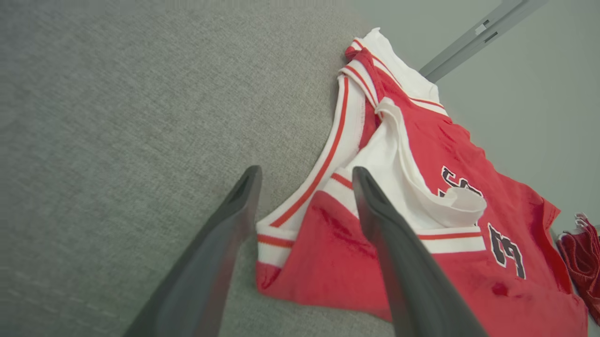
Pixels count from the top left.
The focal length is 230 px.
Operator: Estimate the distance that separates the surface at (x=261, y=43) and the surface at (x=266, y=59).
Robot: 15 mm
Operator: Where along the depth axis is the surface at (x=266, y=59), counting from the camera?
Robot: 156 mm
Operator: What distance separates the surface at (x=516, y=54) from the camera?
Robot: 563 mm
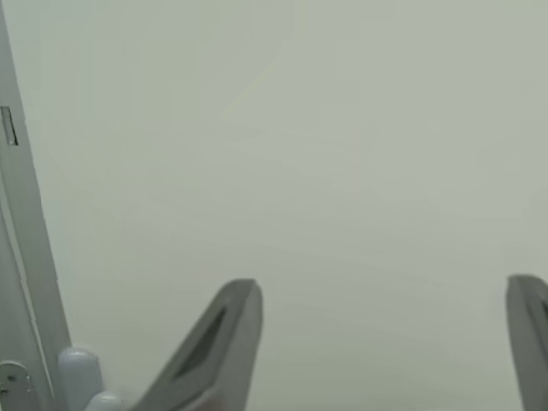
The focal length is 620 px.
Operator: Estimate the distance that separates the surface at (x=121, y=176) and the surface at (x=34, y=116).
Robot: 77 mm
Operator: Where along the depth axis is the surface at (x=521, y=64), counting from the camera?
Robot: 476 mm
Operator: What distance separates the surface at (x=417, y=49) from the camera?
Robot: 470 mm
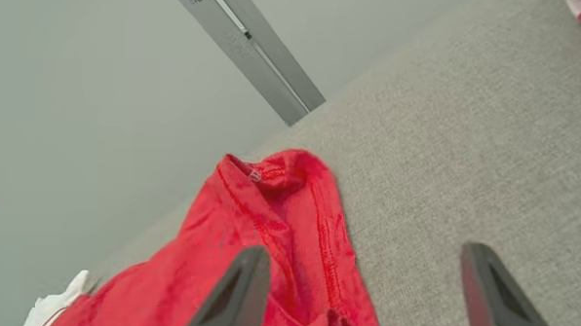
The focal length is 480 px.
Operator: Estimate the distance that separates the surface at (x=501, y=144) and the surface at (x=470, y=163).
Robot: 17 mm
Operator: Where along the depth axis is the surface at (x=511, y=224), counting from the camera?
Robot: 182 mm
Operator: What distance separates the surface at (x=45, y=35) from the camera?
Robot: 626 mm
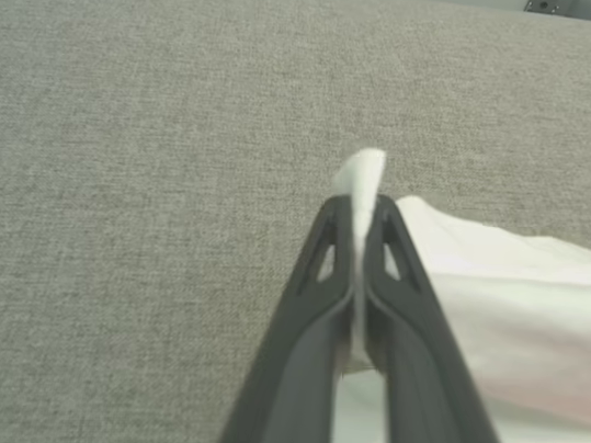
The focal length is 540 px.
Operator: Estimate the distance that separates the surface at (x=67, y=270) and the surface at (x=220, y=358).
Robot: 47 mm
Operator: Where along the depth axis is the surface at (x=181, y=66), counting from the camera?
Robot: 198 mm
Operator: What distance separates the surface at (x=557, y=236) from the camera?
Robot: 165 mm
